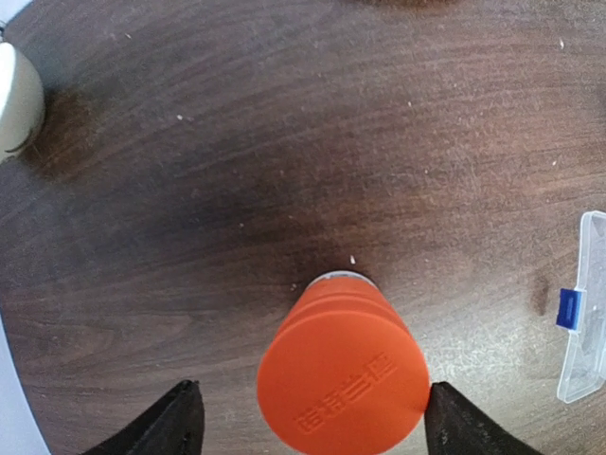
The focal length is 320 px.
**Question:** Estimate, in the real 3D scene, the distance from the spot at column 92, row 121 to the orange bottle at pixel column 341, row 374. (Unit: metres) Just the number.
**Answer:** 0.263

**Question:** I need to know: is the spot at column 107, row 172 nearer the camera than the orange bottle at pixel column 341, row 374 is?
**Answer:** no

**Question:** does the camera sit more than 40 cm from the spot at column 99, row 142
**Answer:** no

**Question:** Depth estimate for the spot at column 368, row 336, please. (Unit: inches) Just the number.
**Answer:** 3.3

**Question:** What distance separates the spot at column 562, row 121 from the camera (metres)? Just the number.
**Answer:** 0.175

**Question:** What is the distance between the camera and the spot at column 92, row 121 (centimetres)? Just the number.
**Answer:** 20.9

